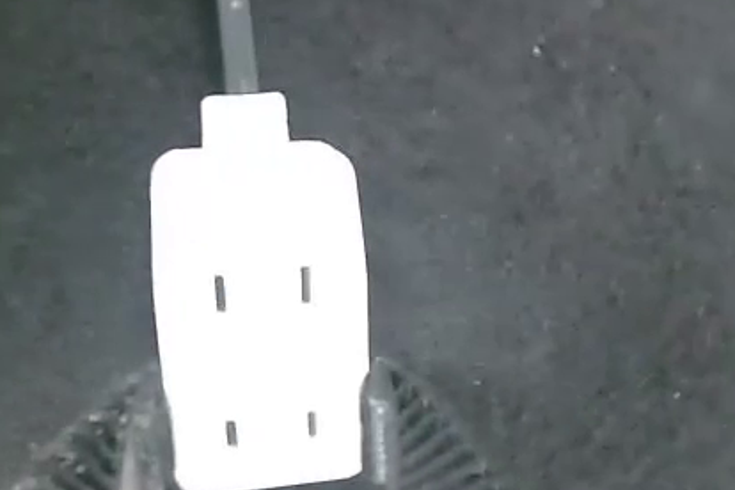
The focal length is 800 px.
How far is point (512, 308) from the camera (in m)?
0.14
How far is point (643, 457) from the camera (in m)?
0.14
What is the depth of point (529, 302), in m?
0.14
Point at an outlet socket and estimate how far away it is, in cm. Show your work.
Pixel: (254, 274)
Edges: (242, 95), (278, 486)
Apparent span = √((278 - 242)² + (486 - 95)²) = 393 px
True span ≈ 5.9 cm
Distance = focal length · true span / apparent span = 800 · 5.9 / 393 = 12.0 cm
